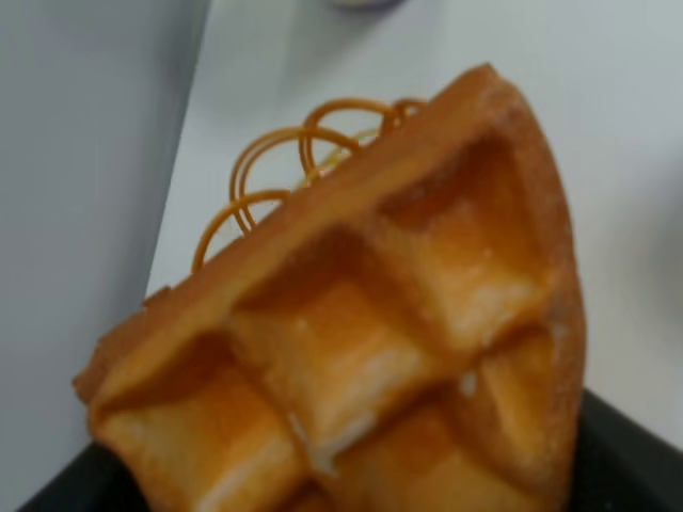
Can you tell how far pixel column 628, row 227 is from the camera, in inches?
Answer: ~7.1 inches.
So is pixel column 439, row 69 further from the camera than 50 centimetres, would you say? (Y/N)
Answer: N.
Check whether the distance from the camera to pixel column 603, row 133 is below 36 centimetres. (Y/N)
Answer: Y.
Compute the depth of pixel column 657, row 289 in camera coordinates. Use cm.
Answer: ~17.3 centimetres.
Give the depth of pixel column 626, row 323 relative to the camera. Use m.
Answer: ~0.176 metres.
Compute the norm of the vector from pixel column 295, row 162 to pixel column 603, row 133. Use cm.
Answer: ~10.9 centimetres.
